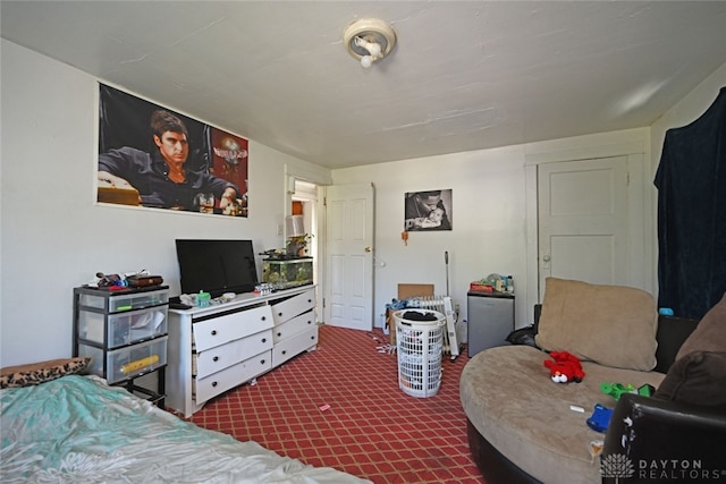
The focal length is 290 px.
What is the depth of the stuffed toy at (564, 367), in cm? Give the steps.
Endpoints: (543, 365), (582, 365)
Actual size ≈ 21.1 cm
Size in pixels = 582 − 543 = 39 px
Depth = focal length × actual size / size in pixels = 290 × 21.1 / 39 = 156.9 cm
